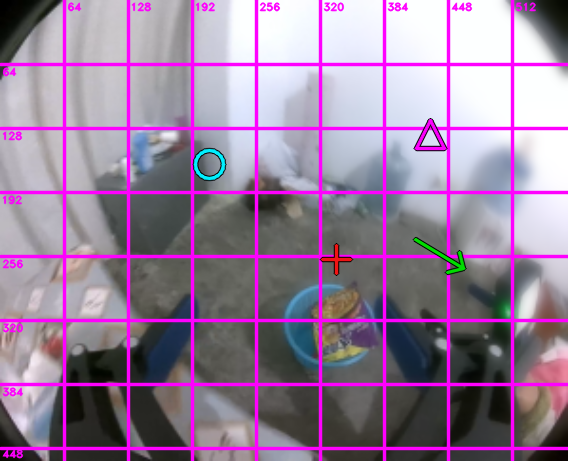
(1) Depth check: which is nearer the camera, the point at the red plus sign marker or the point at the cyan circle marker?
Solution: point at the red plus sign marker
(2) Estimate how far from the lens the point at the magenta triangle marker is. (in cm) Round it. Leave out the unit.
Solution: 95
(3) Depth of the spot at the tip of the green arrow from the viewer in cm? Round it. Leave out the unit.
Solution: 97
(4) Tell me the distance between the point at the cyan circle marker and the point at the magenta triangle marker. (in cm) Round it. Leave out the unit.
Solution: 132
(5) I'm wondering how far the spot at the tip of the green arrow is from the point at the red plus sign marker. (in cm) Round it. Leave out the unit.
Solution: 84
